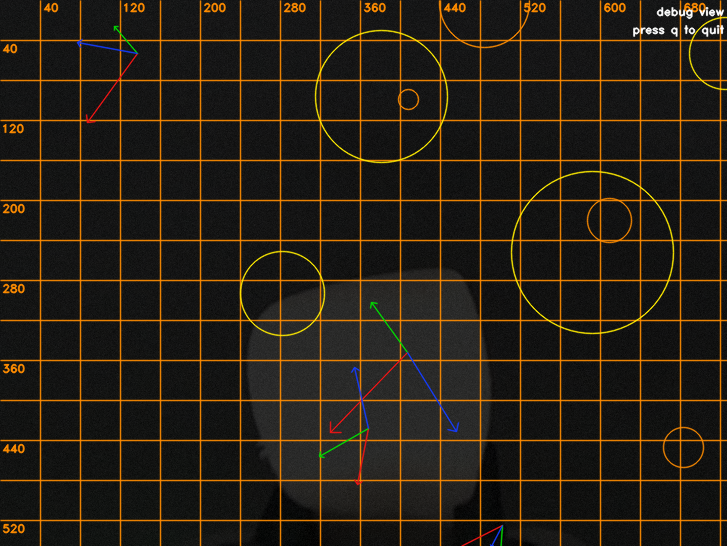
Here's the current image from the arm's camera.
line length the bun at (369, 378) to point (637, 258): 0.469 meters
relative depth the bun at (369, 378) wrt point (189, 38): -0.369 meters
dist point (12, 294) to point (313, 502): 0.483 meters
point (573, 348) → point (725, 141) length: 0.169 meters
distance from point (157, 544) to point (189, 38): 0.358 meters
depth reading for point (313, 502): 0.144 meters
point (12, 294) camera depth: 0.580 meters
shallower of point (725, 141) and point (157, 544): point (725, 141)
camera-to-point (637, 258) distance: 0.576 meters
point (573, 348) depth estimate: 0.603 meters
